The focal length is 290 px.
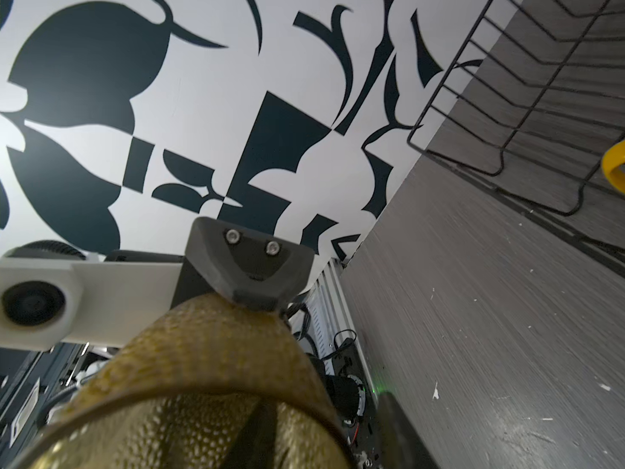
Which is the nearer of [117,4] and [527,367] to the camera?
[527,367]

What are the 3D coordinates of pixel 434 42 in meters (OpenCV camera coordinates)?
(0.205, -0.298, 0.470)

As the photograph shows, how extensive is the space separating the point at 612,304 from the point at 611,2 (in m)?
0.32

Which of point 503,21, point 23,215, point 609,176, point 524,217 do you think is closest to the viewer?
point 609,176

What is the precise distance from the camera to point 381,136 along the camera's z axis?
539 mm

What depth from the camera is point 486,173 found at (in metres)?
0.38

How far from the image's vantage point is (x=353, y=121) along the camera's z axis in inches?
20.38

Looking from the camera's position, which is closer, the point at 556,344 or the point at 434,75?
the point at 556,344

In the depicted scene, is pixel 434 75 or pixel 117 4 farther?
pixel 434 75

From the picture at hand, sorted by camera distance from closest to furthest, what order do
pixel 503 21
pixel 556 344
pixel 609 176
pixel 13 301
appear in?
pixel 13 301 → pixel 609 176 → pixel 556 344 → pixel 503 21

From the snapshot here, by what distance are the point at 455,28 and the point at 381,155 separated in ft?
0.72

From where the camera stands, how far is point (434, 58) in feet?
1.58

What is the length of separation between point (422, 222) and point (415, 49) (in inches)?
10.54

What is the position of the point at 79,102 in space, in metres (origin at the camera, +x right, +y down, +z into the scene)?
(-0.339, -0.181, 0.450)

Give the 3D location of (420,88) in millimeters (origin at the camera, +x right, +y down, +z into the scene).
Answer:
(193, -242, 503)

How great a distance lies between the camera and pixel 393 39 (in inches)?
18.10

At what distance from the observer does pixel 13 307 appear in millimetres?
136

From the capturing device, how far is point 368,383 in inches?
18.30

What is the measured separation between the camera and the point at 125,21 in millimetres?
409

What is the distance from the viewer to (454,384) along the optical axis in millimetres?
340

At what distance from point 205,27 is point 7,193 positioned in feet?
1.35

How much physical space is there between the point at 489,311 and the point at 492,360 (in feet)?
0.17

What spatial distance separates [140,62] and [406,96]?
0.42 metres
